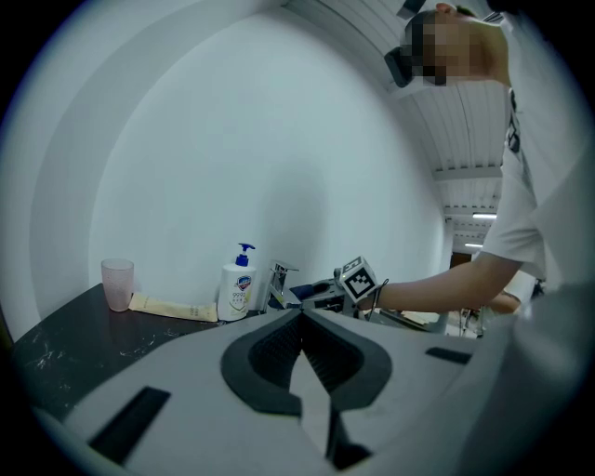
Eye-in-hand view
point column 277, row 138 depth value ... 16.4 in.
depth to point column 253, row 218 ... 15.9 in.
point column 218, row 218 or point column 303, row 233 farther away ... Point column 303, row 233.
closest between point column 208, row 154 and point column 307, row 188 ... Point column 208, row 154.
